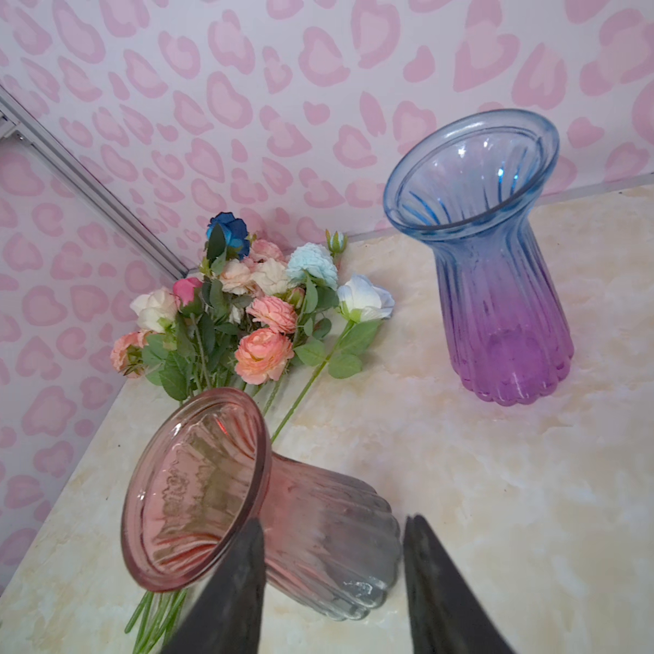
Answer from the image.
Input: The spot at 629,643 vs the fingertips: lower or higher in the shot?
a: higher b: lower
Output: b
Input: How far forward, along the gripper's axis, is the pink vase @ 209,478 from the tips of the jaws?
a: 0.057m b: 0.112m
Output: b
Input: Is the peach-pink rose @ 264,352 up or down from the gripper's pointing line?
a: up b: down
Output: b
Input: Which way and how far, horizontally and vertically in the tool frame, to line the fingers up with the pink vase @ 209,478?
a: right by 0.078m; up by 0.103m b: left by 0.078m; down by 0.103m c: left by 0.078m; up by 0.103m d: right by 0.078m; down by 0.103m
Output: b
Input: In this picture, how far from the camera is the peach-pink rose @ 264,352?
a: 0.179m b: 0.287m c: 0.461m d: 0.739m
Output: c
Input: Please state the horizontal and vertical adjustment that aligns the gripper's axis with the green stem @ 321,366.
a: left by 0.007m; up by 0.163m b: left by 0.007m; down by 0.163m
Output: b
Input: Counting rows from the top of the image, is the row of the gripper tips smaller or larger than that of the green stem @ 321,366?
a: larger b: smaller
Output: a
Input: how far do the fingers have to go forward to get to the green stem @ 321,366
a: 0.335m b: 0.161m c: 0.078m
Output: a
